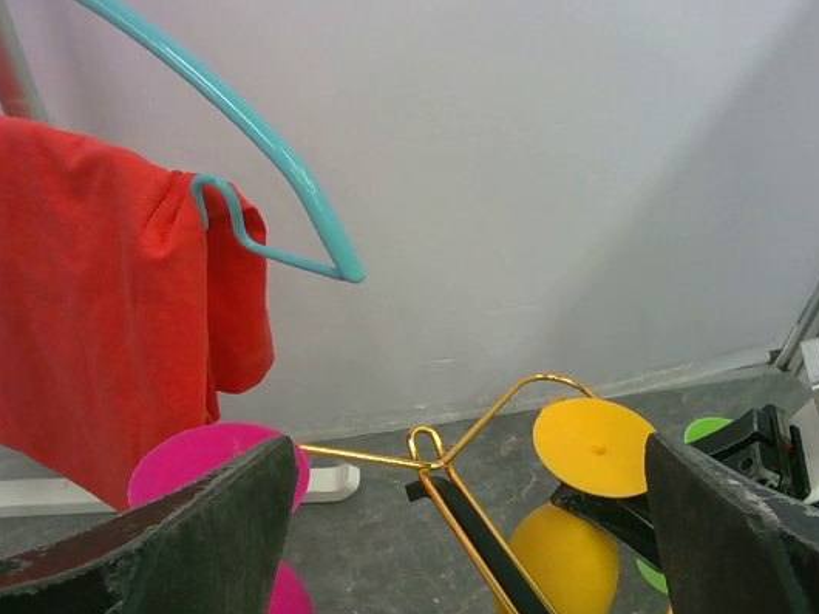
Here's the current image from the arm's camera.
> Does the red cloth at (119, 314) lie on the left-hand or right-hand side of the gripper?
left
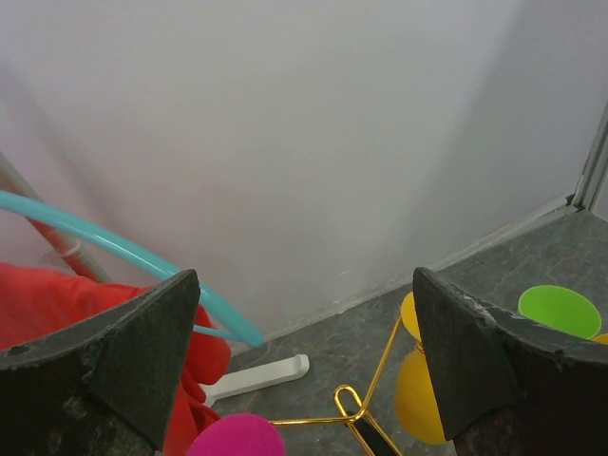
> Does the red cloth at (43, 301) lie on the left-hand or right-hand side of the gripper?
left
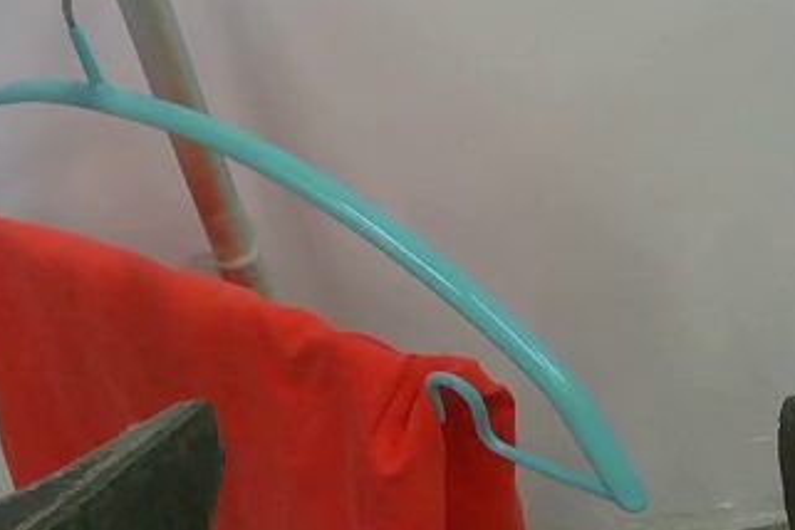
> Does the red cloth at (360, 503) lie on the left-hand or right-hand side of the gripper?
left
